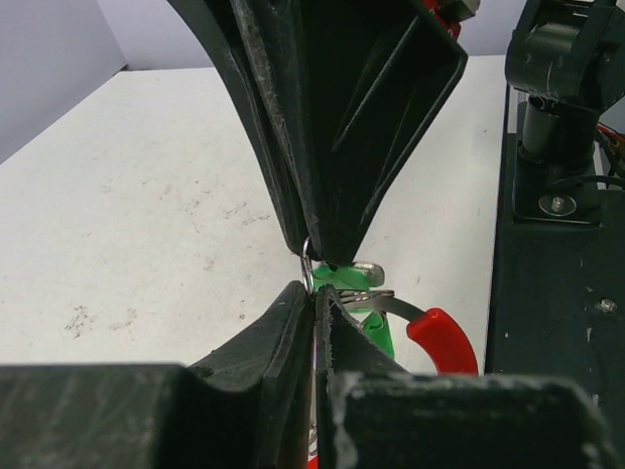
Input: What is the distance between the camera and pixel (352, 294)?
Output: around 16 centimeters
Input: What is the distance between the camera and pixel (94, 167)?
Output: around 60 centimeters
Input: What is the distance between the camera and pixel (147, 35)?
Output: around 85 centimeters
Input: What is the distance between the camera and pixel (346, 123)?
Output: around 13 centimeters
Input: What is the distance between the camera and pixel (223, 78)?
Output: around 15 centimeters
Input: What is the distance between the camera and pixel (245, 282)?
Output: around 40 centimeters
